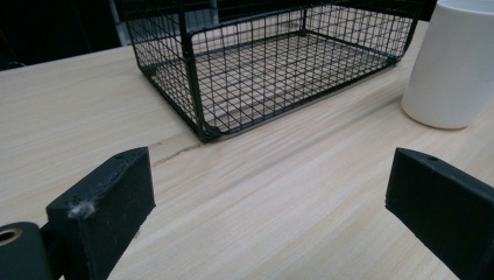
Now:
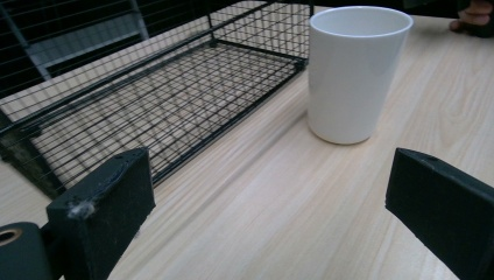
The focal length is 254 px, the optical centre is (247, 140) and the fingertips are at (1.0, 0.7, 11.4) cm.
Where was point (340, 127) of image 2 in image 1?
[439, 113]
